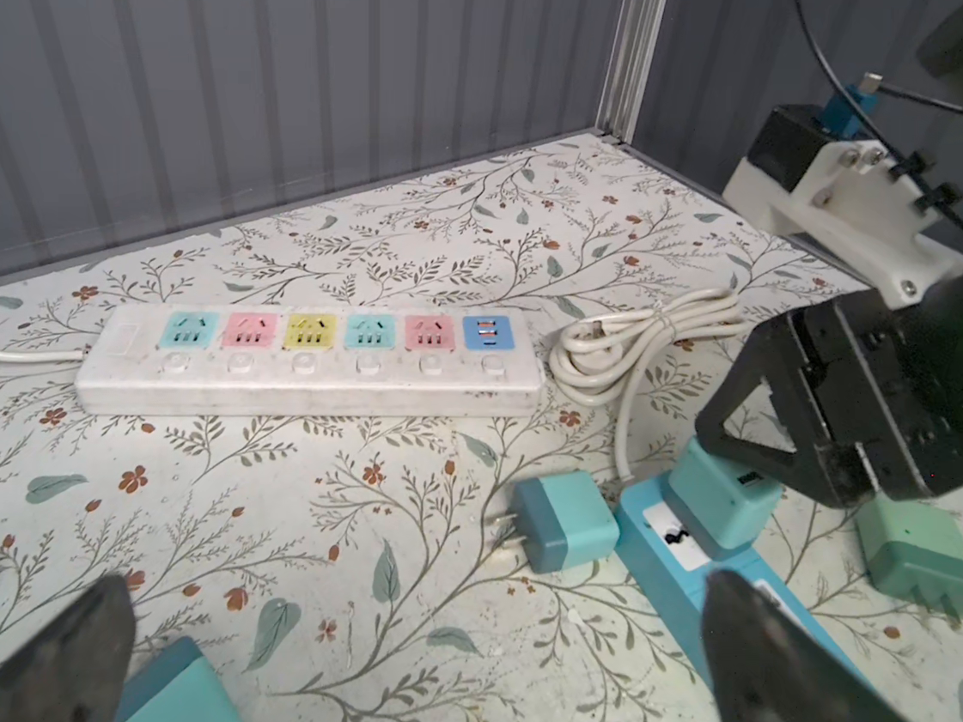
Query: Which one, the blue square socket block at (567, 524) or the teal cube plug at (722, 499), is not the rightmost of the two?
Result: the blue square socket block
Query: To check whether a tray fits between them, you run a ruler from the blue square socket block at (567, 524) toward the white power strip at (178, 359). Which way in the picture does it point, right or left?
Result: left
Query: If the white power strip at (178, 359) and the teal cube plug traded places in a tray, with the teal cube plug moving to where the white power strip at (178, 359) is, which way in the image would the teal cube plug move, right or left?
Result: left
